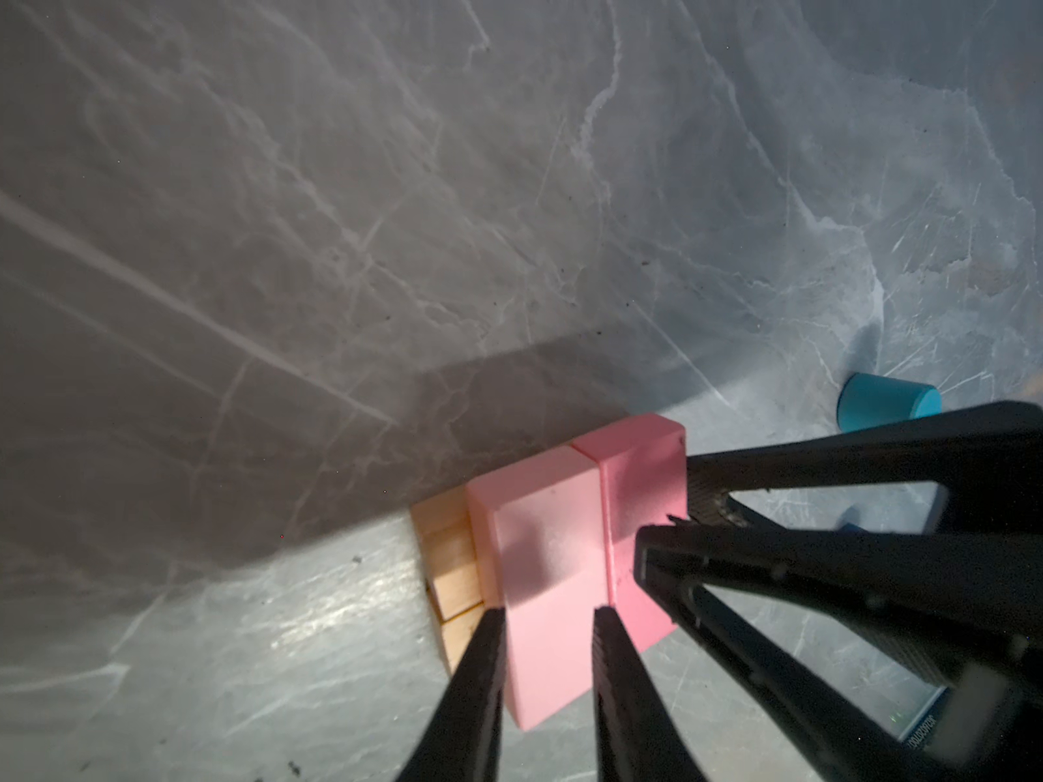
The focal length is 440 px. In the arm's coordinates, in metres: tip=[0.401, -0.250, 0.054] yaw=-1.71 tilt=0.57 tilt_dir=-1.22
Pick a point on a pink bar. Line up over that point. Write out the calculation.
Pink bar: pixel (534, 503)
Spot straight below the gripper: (526, 609)
Error right in the image: about 0.003 m
Error up in the image: about 0.025 m
Image right, in the arm's axes = (cos(yaw), sin(yaw)) = (cos(-1.71), sin(-1.71)) = (-0.139, -0.990)
Image up, in the arm's axes = (-sin(yaw), cos(yaw)) = (0.990, -0.139)
Move = error right * image right + error up * image up = 0.003 * (-0.139, -0.990) + 0.025 * (0.990, -0.139) = (0.024, -0.006) m
Goal = tip + move = (0.401, -0.250) + (0.024, -0.006) = (0.425, -0.256) m
Length of the move = sqrt(0.024^2 + (-0.006)^2) = 0.025 m
Lined up already (within 0.02 m)? 0.025 >= 0.02, so no
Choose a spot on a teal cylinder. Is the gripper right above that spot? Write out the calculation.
Teal cylinder: pixel (877, 400)
Spot straight below the gripper: (526, 609)
Error right in the image: about 0.187 m
Error up in the image: about 0.021 m
Image right, in the arm's axes = (cos(yaw), sin(yaw)) = (cos(-1.71), sin(-1.71)) = (-0.139, -0.990)
Image up, in the arm's axes = (-sin(yaw), cos(yaw)) = (0.990, -0.139)
Move = error right * image right + error up * image up = 0.187 * (-0.139, -0.990) + 0.021 * (0.990, -0.139) = (-0.005, -0.188) m
Goal = tip + move = (0.401, -0.250) + (-0.005, -0.188) = (0.396, -0.438) m
Length of the move = sqrt((-0.005)^2 + (-0.188)^2) = 0.188 m
Lined up (within 0.02 m)? 0.188 >= 0.02, so no
